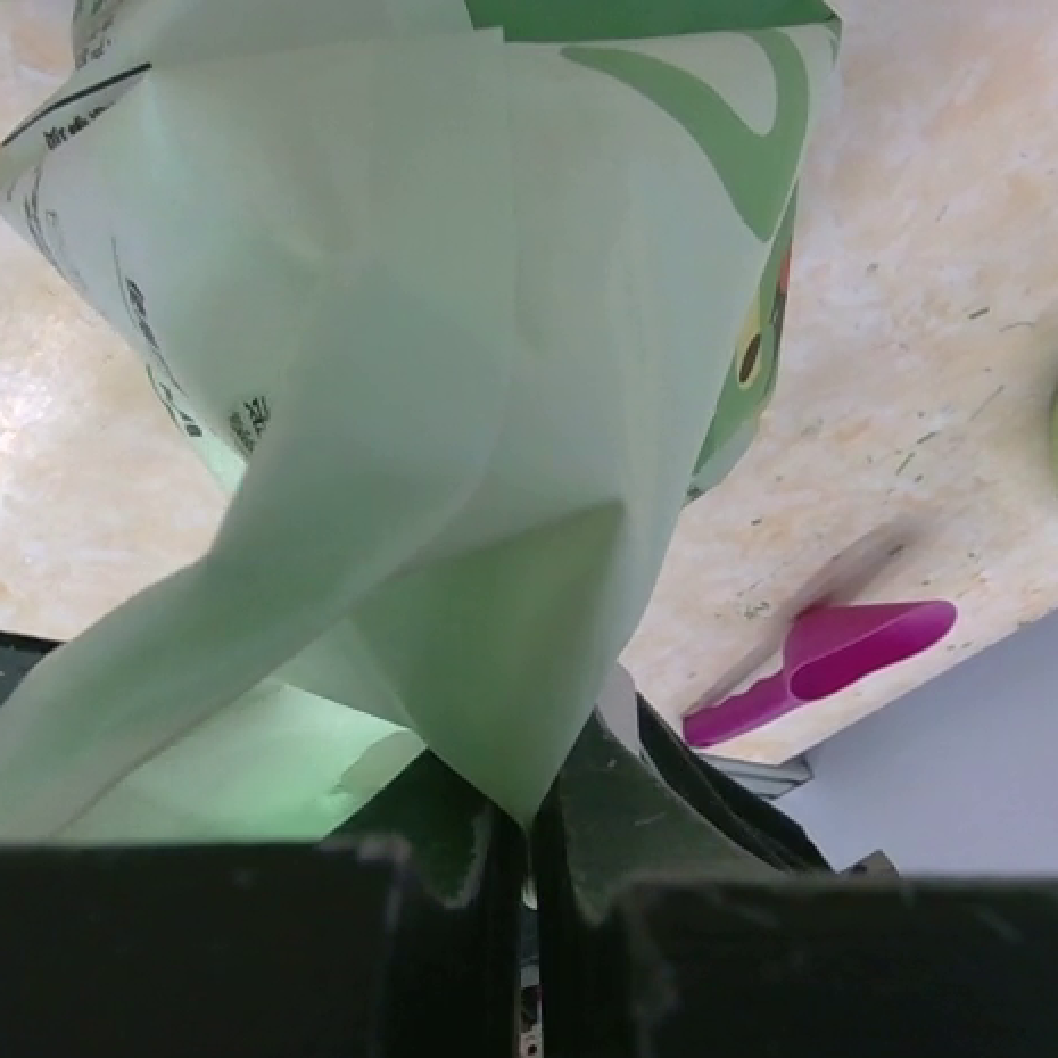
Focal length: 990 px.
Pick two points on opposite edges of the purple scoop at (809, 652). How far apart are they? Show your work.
Real size: about 5.5 cm
Endpoints: (794, 621), (830, 695)
Size in the image = sqrt((830 - 794)^2 + (695 - 621)^2) = 82 px
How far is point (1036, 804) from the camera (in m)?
0.83
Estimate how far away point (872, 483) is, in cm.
52.0
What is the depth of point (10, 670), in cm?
41.5
